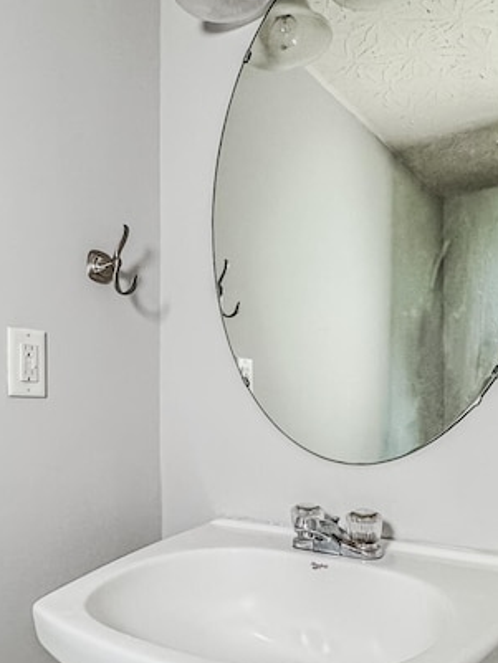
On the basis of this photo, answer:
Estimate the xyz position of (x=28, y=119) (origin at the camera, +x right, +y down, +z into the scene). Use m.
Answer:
(-0.37, -0.34, 1.07)

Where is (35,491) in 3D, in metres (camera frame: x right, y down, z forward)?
(-0.36, 0.27, 0.98)

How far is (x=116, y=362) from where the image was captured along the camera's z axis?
1.17 m

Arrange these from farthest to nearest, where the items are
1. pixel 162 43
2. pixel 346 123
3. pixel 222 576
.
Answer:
pixel 162 43 > pixel 346 123 > pixel 222 576

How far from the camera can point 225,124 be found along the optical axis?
1.23m

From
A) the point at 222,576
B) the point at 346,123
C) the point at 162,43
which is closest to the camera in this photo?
the point at 222,576

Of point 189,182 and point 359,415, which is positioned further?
point 189,182

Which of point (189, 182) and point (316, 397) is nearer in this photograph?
point (316, 397)

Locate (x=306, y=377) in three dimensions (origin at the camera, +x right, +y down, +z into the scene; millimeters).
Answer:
(97, 88, 1076)

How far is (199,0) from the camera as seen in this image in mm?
1134

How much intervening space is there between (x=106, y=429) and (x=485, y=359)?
2.16ft

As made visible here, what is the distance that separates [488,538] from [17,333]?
0.78 meters

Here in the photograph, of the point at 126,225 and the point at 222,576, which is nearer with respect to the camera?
the point at 222,576

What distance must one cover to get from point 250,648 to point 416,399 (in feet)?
1.50

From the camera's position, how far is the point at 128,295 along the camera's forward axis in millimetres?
1215

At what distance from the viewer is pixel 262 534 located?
103cm

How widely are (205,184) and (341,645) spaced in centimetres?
87

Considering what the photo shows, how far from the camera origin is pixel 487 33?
99 centimetres

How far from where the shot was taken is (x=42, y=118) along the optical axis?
3.57ft

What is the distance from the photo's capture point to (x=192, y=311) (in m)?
1.24

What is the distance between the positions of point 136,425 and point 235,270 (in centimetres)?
36

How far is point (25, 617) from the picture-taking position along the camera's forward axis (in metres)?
0.93

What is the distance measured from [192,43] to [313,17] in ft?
0.89
